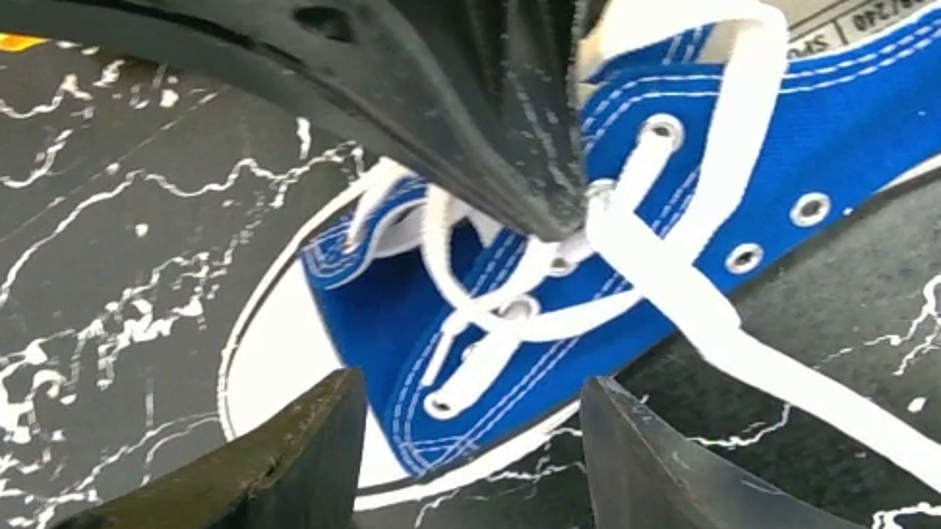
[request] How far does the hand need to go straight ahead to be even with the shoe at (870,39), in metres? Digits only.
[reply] 0.045
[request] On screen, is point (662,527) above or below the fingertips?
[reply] below
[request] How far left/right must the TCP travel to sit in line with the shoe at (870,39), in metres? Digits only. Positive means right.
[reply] +0.073
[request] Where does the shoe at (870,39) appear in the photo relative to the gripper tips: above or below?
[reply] above
